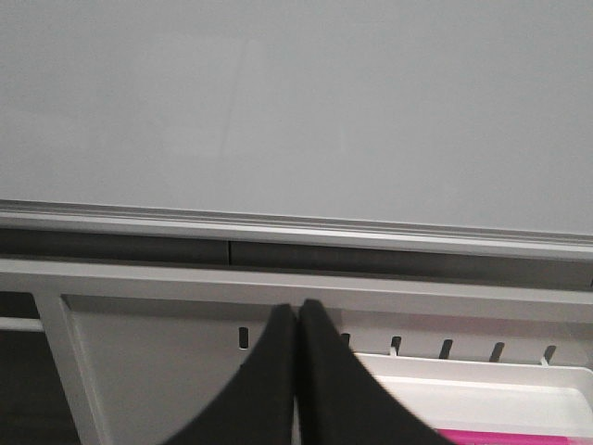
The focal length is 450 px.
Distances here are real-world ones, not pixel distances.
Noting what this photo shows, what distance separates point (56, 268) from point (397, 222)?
0.242m

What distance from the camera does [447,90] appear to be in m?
0.259

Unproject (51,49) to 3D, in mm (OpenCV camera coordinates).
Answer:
(-134, -88, 247)

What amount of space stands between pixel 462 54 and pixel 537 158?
3.25 inches

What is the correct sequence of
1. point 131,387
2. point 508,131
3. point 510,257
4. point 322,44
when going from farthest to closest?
point 131,387 → point 510,257 → point 508,131 → point 322,44

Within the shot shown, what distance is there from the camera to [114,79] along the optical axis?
0.255m

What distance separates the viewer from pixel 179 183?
0.287 metres

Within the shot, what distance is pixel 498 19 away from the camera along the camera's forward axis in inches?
9.45

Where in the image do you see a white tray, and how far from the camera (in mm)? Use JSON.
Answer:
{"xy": [482, 390], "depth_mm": 372}

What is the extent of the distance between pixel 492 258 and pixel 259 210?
0.167 m

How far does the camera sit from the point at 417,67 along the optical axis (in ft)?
0.832

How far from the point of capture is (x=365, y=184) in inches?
11.39

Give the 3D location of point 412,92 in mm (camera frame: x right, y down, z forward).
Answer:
(64, -69, 260)

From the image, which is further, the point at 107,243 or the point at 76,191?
the point at 107,243

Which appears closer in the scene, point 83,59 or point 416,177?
point 83,59

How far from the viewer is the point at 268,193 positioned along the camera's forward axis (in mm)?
291

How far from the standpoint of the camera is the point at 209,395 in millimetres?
401

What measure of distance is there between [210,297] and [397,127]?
6.95 inches
